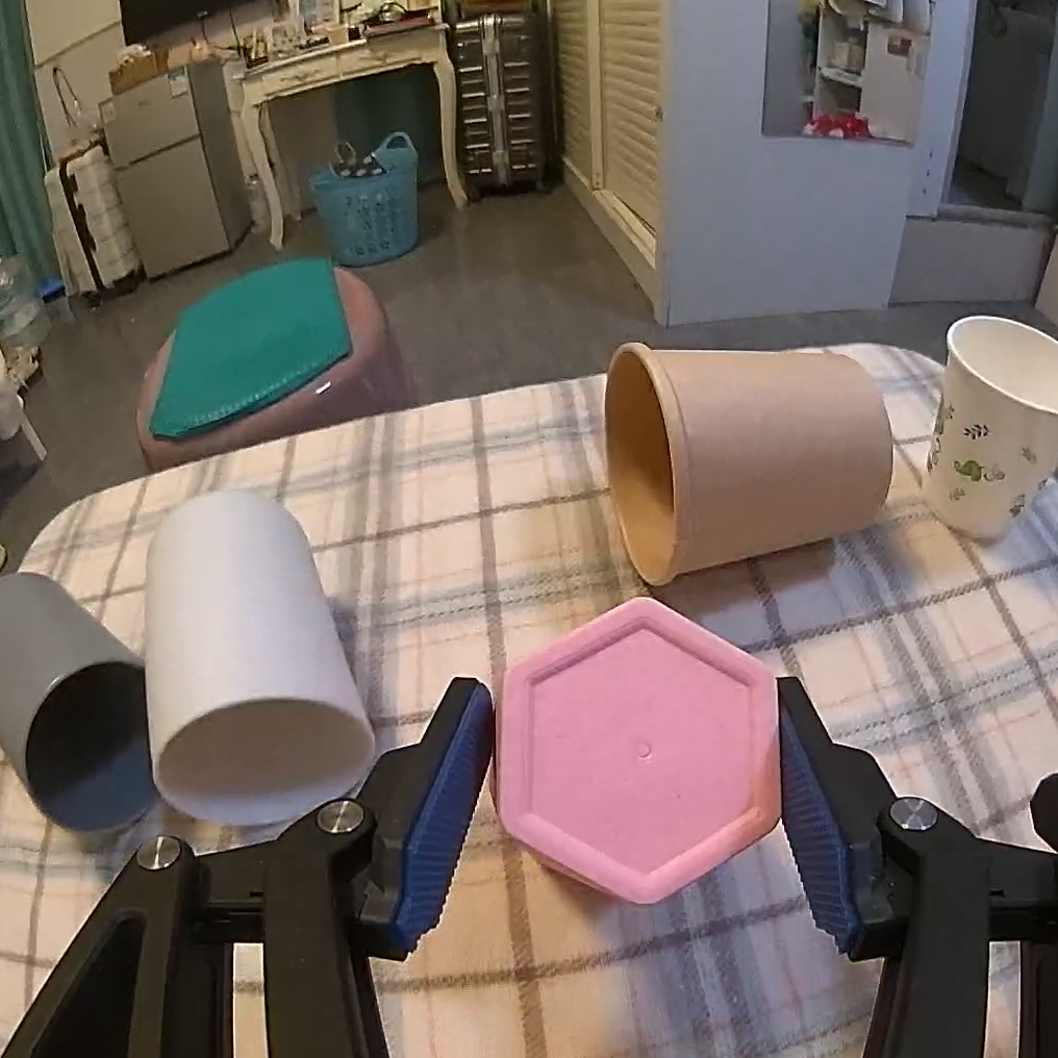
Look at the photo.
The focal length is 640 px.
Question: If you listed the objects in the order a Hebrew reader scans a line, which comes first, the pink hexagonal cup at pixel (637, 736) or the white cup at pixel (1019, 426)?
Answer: the white cup

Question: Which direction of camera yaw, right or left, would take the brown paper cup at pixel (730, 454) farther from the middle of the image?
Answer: left

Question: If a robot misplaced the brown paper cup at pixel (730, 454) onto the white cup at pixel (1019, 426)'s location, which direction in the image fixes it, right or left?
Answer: left

